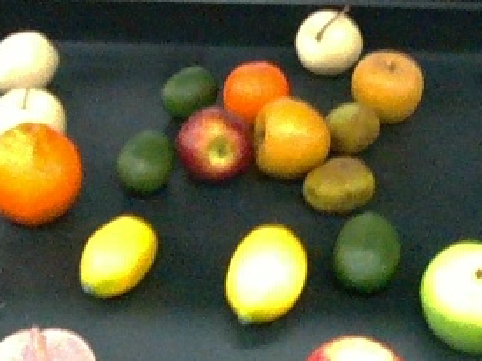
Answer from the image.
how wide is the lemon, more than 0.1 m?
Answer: No.
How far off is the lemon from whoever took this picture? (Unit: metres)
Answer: 0.571 m.
